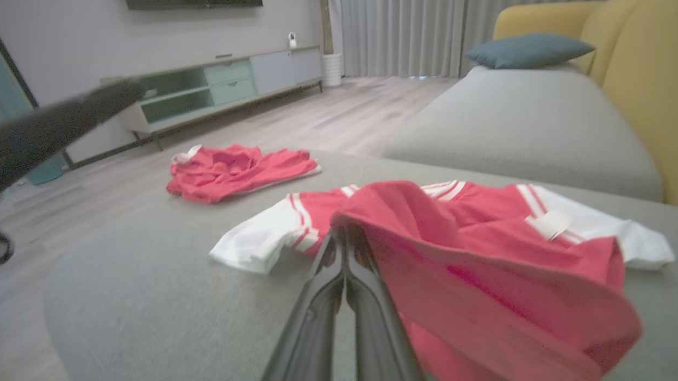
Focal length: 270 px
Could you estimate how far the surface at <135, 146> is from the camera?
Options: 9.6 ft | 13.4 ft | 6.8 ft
6.8 ft
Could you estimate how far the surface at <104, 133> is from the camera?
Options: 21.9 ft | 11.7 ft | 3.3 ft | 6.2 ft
6.2 ft
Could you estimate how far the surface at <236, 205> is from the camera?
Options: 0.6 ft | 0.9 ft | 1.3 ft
1.3 ft
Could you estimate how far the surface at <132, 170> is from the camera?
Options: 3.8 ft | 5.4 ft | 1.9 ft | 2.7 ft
5.4 ft
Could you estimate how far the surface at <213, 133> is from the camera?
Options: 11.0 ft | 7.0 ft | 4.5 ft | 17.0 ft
7.0 ft
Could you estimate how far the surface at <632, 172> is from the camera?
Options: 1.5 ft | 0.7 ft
1.5 ft
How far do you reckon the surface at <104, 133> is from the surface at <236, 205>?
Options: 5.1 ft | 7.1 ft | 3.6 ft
7.1 ft
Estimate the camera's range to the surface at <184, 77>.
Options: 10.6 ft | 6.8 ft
6.8 ft
